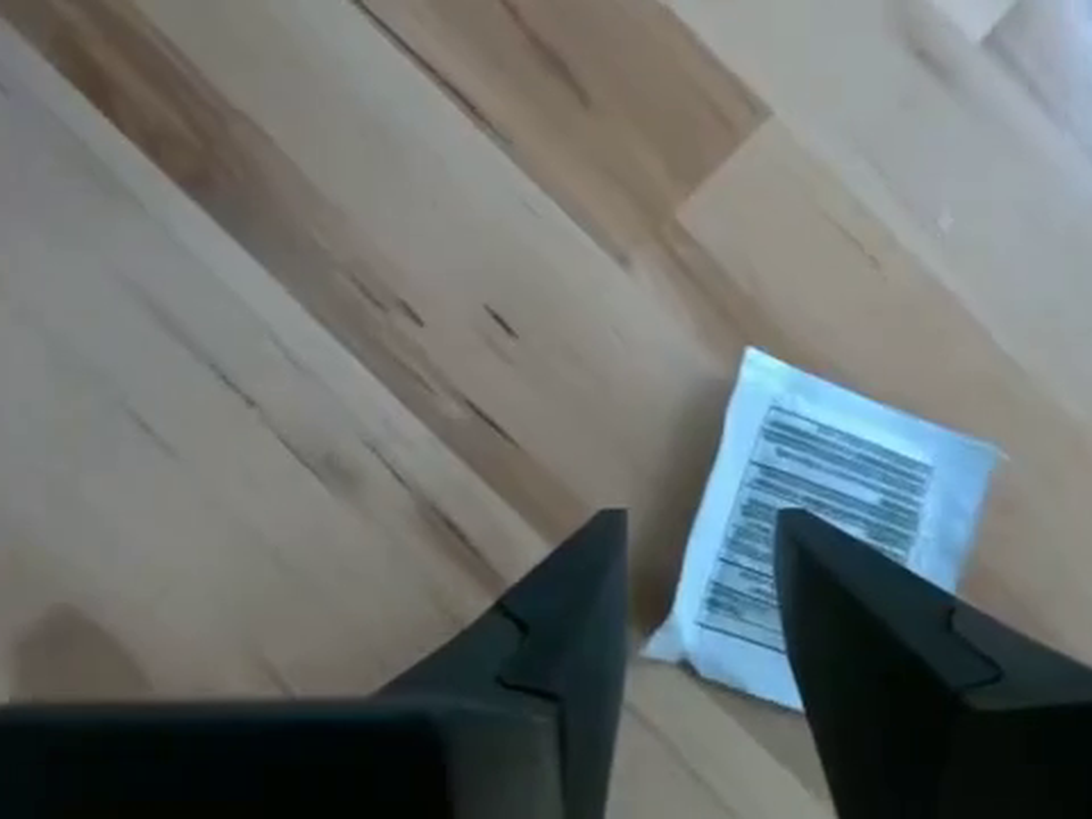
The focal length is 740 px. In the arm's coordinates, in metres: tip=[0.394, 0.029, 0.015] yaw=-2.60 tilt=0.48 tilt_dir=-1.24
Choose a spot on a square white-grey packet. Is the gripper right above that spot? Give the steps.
Square white-grey packet: at (826, 453)
Where the gripper would land: (688, 527)
Error right in the picture ≈ 0.025 m
Error up in the picture ≈ 0.013 m
Picture right, in the arm's axes = (cos(yaw), sin(yaw)) = (cos(-2.60), sin(-2.60)) = (-0.857, -0.516)
Picture up, in the arm's axes = (-sin(yaw), cos(yaw)) = (0.516, -0.857)
Move = error right × picture right + error up × picture up = 0.025 × (-0.857, -0.516) + 0.013 × (0.516, -0.857) = (-0.015, -0.024) m
Goal = tip + move = (0.394, 0.029) + (-0.015, -0.024) = (0.379, 0.005) m
Length of the move = √((-0.015)² + (-0.024)²) = 0.028 m
Lined up (within 0.02 m)? 0.028 ≥ 0.02, so no
